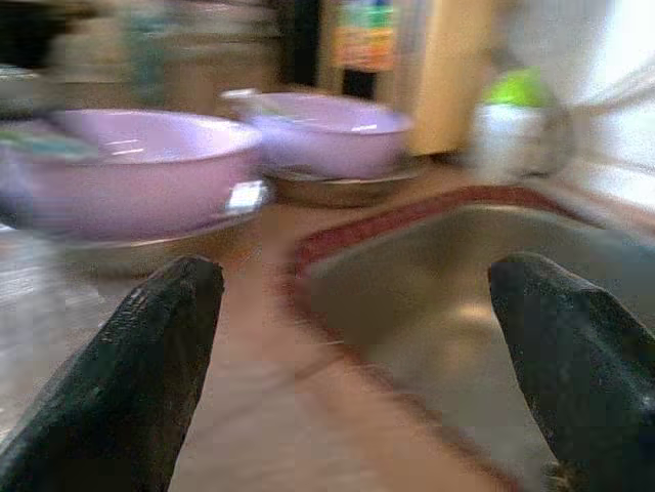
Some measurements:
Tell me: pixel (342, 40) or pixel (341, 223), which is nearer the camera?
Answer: pixel (341, 223)
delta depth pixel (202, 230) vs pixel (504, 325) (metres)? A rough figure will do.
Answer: 0.13
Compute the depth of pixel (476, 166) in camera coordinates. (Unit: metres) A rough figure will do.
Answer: 0.44
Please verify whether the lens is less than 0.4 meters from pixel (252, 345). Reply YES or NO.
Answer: YES
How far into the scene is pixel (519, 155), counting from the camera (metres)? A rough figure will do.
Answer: 0.43
